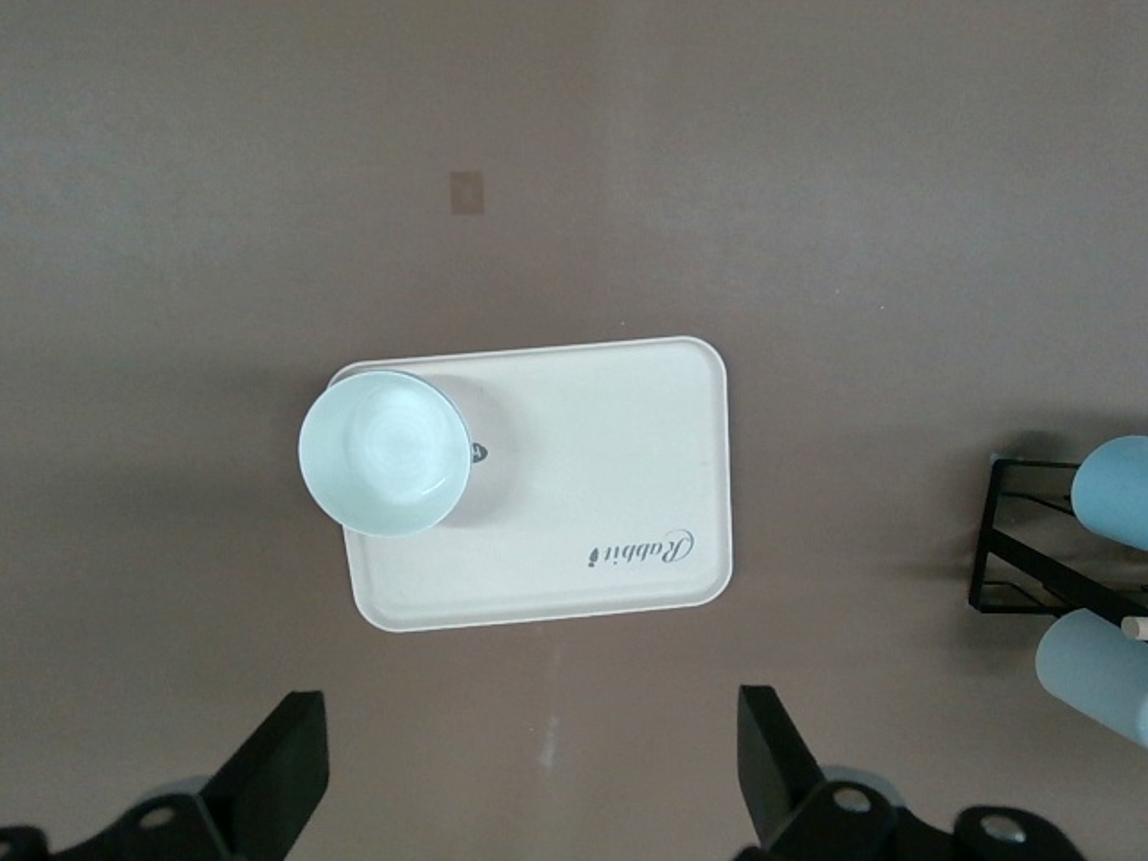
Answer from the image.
### To pick up the light blue cup located at (x=384, y=440), how wide is it across?
Roughly 5 in.

